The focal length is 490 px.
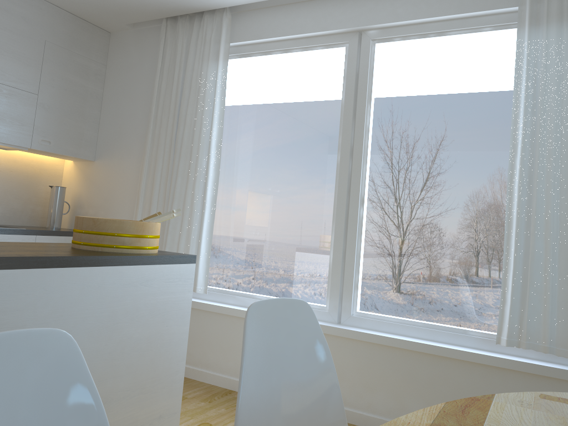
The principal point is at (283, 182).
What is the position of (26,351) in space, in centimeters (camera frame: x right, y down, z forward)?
(-44, 29, 83)

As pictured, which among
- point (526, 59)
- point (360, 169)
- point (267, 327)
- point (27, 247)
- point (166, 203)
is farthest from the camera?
point (166, 203)

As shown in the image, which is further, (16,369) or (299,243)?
(299,243)

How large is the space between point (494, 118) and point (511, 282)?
93 centimetres

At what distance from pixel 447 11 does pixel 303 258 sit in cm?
179

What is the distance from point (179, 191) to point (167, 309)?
1562 mm

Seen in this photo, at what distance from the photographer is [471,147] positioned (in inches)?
113

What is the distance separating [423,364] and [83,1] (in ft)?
11.4

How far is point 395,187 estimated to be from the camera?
3061 mm

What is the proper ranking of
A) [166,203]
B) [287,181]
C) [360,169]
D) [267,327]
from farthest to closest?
[166,203]
[287,181]
[360,169]
[267,327]

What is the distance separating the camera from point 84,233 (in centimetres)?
209

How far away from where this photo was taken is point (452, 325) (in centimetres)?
280

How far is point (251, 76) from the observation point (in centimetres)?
369

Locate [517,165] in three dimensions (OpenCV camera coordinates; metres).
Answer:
(1.24, -0.09, 2.62)

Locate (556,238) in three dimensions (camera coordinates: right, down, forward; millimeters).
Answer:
(1358, 280, 2446)

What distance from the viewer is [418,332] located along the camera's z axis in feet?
9.37

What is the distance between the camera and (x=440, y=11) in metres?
2.97

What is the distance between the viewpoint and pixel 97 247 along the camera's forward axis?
206cm

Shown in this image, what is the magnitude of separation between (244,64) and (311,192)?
1150 mm

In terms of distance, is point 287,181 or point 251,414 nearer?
point 251,414

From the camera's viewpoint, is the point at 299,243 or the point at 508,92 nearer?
the point at 508,92

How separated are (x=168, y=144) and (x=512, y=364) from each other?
271 cm

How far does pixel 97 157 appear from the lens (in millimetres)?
4228
